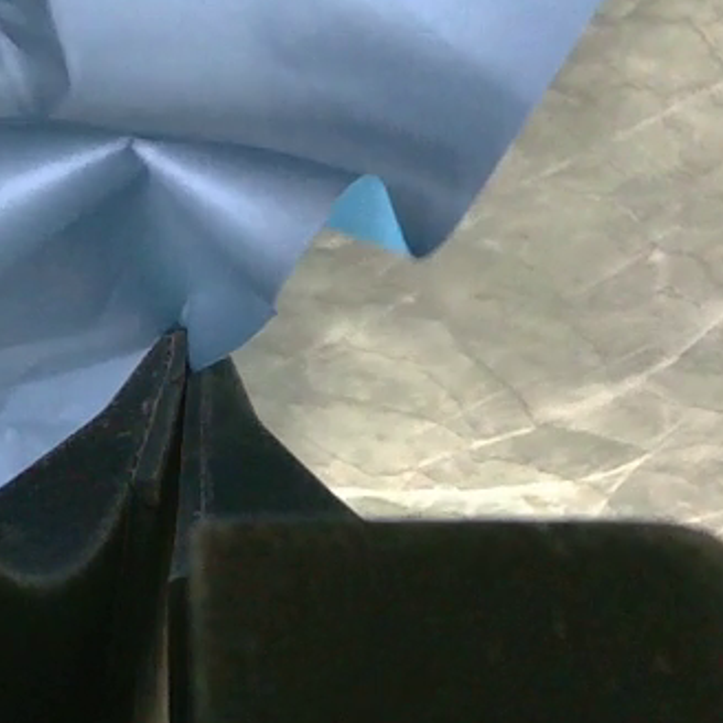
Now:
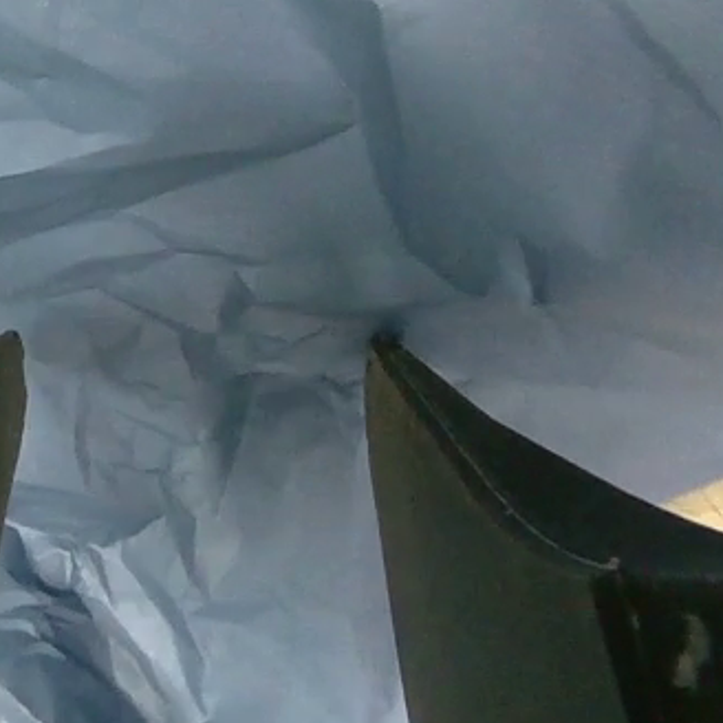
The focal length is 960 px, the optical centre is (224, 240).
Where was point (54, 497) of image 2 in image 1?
out of view
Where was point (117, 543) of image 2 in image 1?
out of view
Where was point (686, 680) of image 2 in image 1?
on the gripper
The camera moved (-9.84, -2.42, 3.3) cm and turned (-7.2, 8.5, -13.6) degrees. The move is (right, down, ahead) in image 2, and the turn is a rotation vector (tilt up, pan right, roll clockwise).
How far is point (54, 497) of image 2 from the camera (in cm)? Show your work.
Match in image 1: out of view, so can't triangulate
Estimated depth ≈ 17.9 cm
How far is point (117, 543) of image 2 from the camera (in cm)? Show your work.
Match in image 1: out of view, so can't triangulate
Estimated depth ≈ 18.2 cm
